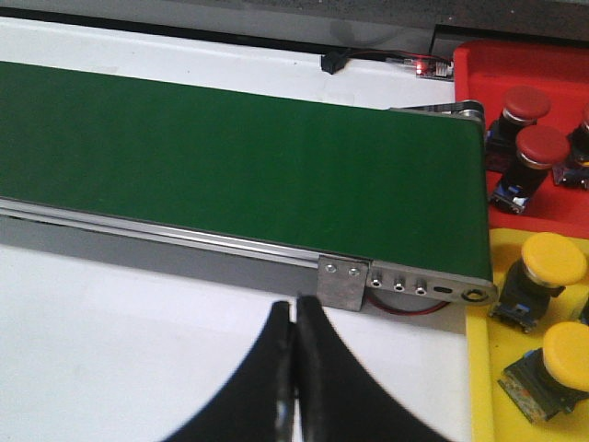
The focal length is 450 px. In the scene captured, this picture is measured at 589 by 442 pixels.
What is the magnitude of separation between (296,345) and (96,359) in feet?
0.949

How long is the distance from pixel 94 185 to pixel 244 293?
13.9cm

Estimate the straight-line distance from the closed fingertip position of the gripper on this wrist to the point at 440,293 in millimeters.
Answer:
203

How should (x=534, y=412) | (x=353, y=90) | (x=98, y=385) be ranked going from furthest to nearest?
(x=353, y=90) > (x=98, y=385) > (x=534, y=412)

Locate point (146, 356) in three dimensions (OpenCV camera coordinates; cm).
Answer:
(-10.5, 10.6, 32.9)

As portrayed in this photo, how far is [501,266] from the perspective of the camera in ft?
1.186

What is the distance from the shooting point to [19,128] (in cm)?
37.6

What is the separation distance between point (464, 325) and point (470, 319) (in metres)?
0.030

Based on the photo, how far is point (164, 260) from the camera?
379 mm

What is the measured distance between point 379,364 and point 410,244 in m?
0.091

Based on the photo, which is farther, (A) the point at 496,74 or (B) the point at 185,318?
(A) the point at 496,74

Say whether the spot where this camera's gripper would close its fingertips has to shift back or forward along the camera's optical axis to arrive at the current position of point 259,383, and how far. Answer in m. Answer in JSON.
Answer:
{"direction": "back", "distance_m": 0.041}

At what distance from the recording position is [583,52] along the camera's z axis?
48.0 cm

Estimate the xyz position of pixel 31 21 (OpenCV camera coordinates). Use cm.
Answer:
(-34.3, -24.9, 60.3)

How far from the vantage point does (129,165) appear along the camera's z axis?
0.348 metres

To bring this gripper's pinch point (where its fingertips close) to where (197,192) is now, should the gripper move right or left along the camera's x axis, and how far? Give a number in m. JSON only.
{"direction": "left", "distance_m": 0.072}

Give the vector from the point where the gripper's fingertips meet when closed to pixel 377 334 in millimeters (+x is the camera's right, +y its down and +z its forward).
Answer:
(61, 60, 221)

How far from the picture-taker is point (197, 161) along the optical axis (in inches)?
13.76

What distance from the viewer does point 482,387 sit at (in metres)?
0.289

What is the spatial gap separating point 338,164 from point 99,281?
21.3cm

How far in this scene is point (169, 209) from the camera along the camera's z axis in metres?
0.321

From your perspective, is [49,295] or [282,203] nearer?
[282,203]

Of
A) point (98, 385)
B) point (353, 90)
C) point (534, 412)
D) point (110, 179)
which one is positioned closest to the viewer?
point (534, 412)

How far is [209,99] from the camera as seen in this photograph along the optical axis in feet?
1.289

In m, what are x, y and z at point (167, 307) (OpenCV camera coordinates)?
(-0.096, 0.075, 0.353)

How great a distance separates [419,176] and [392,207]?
0.037 meters
